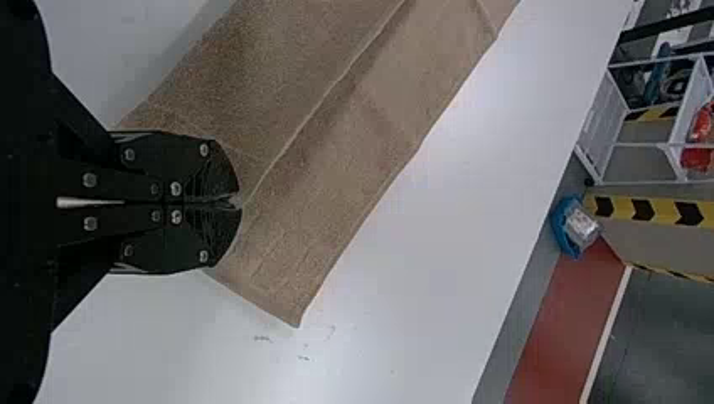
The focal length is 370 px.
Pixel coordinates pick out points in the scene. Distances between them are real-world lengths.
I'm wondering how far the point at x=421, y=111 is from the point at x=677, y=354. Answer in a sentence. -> They're about 174.9 in apart.
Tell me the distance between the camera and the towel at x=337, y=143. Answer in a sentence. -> The towel at x=337, y=143 sits about 13.0 in away.
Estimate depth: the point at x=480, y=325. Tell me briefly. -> Looks like 18.9 in.
